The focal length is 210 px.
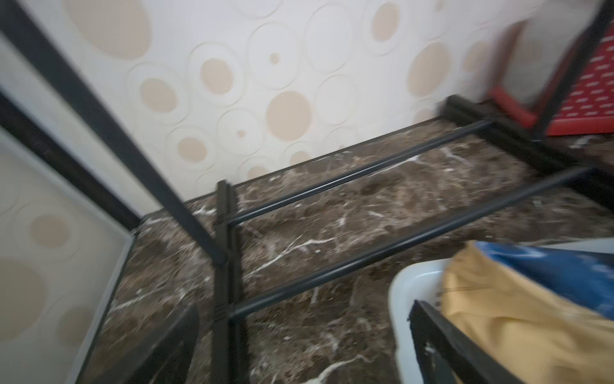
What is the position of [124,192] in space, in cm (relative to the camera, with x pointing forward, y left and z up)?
(49.1, 41.3, -0.1)

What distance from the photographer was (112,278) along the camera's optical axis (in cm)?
44.2

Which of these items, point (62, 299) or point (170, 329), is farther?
point (62, 299)

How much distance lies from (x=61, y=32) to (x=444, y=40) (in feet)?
2.224

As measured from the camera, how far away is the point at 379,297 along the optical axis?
284mm

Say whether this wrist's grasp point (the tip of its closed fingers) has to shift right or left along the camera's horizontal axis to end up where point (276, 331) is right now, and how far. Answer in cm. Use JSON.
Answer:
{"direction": "left", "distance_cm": 3.8}

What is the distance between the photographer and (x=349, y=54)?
1.419 ft

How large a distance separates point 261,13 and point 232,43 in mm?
67

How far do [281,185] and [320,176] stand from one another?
8.8 centimetres

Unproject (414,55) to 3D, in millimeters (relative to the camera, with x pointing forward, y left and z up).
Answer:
(463, -237, 276)

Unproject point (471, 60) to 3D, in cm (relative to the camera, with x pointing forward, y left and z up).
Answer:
(49.7, -38.6, 28.5)

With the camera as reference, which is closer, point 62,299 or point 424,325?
point 424,325

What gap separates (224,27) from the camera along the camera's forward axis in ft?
1.178

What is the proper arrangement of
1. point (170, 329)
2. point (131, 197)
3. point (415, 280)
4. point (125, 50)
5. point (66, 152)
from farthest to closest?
point (131, 197), point (66, 152), point (125, 50), point (415, 280), point (170, 329)

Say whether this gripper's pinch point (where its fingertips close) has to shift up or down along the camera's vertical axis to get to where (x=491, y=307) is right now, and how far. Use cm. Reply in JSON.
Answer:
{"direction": "down", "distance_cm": 2.7}

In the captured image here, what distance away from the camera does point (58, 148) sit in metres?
0.395

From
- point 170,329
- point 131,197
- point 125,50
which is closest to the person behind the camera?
point 170,329

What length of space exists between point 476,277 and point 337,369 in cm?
17.6

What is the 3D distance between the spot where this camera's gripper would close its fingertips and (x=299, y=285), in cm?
19.9

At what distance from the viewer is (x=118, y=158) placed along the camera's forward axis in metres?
0.197

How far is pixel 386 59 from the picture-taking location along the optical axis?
45.5cm

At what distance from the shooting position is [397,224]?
1.157 ft

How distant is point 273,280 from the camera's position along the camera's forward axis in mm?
331

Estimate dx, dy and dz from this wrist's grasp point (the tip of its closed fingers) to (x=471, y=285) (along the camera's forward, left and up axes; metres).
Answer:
(0.072, -0.130, -0.018)

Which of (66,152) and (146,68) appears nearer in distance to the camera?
(146,68)

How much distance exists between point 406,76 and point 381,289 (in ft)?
1.431

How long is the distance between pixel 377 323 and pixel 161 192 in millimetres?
289
